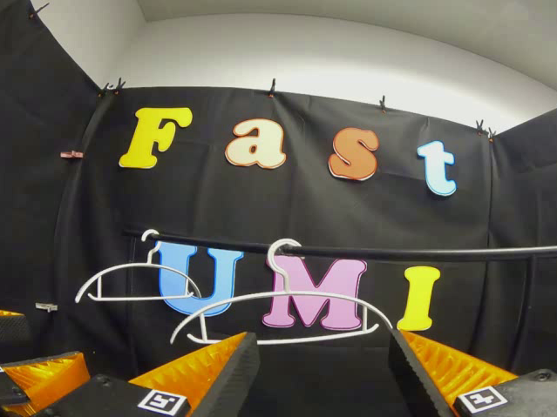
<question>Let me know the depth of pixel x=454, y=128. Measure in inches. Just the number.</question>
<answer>43.6</answer>
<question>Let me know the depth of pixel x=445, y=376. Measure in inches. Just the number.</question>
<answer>3.2</answer>
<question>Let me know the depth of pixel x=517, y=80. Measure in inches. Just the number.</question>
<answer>59.1</answer>
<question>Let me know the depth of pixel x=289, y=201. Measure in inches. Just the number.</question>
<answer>38.9</answer>
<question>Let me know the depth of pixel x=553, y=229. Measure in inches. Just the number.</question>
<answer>27.2</answer>
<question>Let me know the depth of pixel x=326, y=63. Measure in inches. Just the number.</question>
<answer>58.6</answer>
